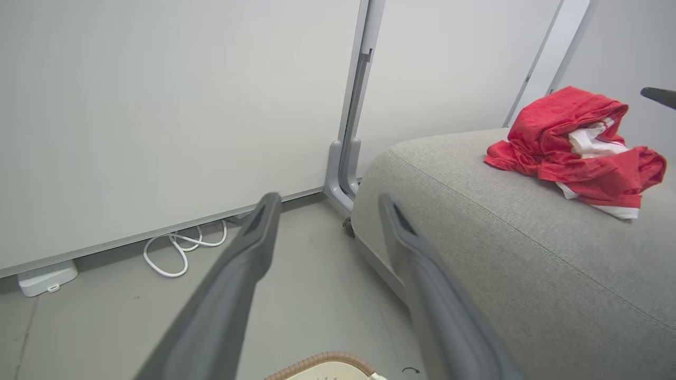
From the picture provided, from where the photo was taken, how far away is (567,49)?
114.8cm

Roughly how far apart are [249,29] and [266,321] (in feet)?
1.948

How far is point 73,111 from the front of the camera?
0.405 m

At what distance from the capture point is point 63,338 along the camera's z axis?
1.424ft

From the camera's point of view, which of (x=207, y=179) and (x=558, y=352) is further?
(x=207, y=179)

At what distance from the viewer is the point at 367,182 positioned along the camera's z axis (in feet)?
1.899

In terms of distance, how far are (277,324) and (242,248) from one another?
0.535m

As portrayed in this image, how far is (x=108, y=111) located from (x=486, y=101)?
1.363 metres

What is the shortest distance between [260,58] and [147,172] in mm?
335

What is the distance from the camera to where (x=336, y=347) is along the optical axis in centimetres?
50.5

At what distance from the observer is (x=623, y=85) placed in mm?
1011

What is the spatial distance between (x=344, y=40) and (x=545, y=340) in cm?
68.8

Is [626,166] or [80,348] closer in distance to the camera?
[626,166]

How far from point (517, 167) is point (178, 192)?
693 mm

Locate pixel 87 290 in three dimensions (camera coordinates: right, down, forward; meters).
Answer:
(-0.531, 0.229, 0.517)

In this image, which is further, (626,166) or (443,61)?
(443,61)

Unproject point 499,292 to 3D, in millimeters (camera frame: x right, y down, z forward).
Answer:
(224, 154, 353)

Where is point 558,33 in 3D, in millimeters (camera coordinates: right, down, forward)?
(1032, -700, 1157)

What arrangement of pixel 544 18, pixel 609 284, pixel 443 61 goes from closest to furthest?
pixel 609 284 < pixel 443 61 < pixel 544 18

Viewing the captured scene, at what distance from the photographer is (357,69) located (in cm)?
71.2

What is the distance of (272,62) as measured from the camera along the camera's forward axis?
0.562 meters

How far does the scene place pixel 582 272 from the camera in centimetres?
29.7

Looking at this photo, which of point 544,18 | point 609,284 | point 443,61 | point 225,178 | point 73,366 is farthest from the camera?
point 544,18
